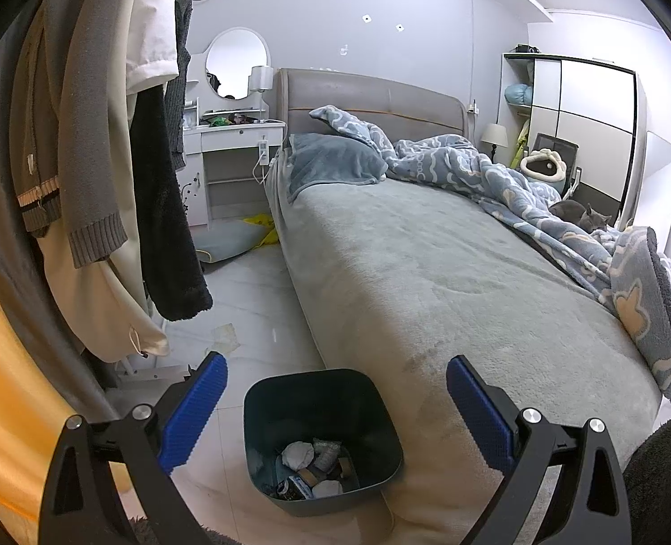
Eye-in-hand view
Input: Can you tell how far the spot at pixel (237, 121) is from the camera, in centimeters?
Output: 141.7 centimeters.
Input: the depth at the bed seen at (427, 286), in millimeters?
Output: 429 millimeters.
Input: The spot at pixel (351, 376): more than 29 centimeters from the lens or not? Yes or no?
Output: Yes.
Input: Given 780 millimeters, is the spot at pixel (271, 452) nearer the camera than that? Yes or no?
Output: Yes.
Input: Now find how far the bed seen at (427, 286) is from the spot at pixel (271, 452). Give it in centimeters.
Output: 48.5 centimeters.
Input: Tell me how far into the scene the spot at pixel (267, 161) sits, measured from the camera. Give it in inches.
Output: 58.0 inches.
